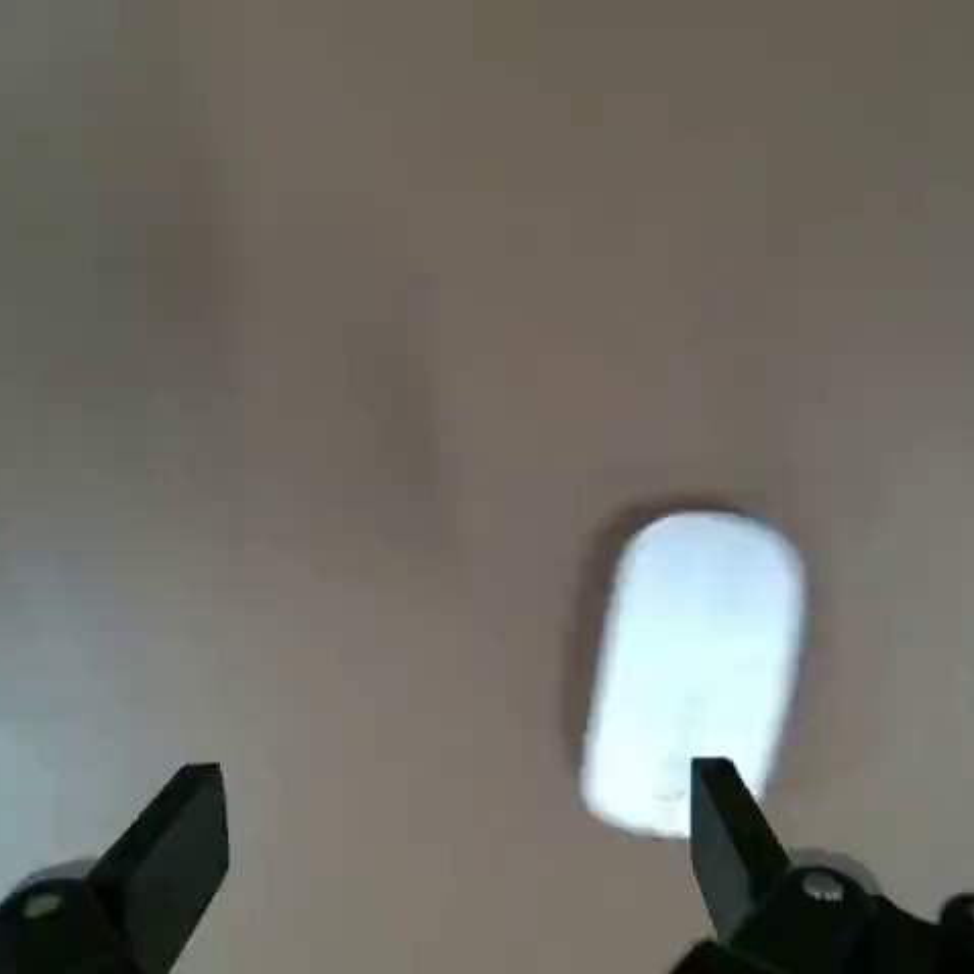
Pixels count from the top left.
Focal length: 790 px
<question>Should the TCP slide left or right to align with the white mouse located at <697, 667>?</question>
<answer>right</answer>
<question>Give me the depth of the white mouse located at <697, 667>. (in inches) A rough figure will do.</question>
<answer>10</answer>
